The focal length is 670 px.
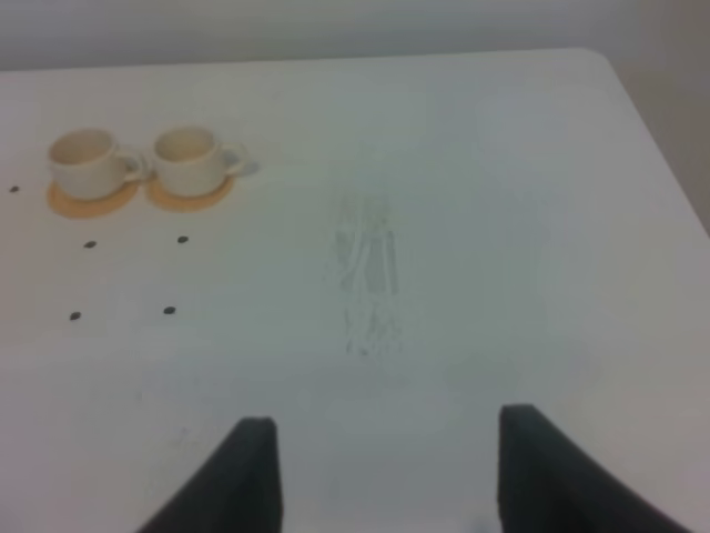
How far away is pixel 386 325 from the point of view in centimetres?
38.2

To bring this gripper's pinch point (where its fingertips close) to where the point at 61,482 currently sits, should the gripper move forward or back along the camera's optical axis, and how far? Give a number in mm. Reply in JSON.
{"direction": "back", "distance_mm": 24}

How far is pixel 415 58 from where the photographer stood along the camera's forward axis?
606mm

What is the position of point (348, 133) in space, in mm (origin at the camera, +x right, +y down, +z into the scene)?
(-3, -108, 526)

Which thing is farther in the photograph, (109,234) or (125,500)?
(109,234)

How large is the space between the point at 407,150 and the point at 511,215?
0.103 metres

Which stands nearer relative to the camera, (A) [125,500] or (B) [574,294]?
(A) [125,500]

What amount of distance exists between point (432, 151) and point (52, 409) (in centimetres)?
31.0

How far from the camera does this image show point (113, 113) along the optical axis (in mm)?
559

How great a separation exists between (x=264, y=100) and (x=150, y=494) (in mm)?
351

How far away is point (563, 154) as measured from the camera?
1.629 feet

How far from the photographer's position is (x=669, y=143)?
2.479 ft

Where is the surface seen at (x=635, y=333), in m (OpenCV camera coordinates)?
(0.156, 0.035, 0.372)

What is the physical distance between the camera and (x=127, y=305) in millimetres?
404

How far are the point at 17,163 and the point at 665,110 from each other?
24.92 inches

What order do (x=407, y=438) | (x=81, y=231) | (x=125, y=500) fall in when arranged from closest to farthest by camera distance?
(x=125, y=500), (x=407, y=438), (x=81, y=231)

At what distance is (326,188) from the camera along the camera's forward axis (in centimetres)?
47.8

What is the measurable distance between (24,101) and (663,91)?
62.1 centimetres

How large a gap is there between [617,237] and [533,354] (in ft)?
0.389

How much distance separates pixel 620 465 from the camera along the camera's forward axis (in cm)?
31.4

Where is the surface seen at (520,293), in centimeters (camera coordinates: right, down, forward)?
(10.0, 1.3, 39.7)

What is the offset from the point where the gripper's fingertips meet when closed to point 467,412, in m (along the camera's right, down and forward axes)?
(0.054, 0.041, 0.220)

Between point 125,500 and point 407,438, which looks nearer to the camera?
point 125,500

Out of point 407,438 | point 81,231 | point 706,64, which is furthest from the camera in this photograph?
point 706,64

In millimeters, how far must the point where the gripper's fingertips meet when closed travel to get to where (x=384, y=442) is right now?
216

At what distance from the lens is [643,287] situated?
39.8 centimetres

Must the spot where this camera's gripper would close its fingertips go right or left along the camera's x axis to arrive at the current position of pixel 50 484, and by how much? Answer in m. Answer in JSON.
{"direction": "left", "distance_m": 0.047}
